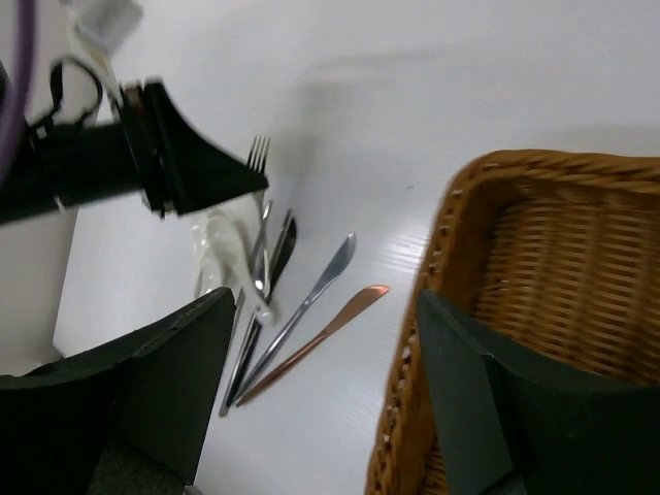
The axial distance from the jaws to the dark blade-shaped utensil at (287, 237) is 18.4 cm.
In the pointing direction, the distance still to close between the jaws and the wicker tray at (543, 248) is 8.4 cm.
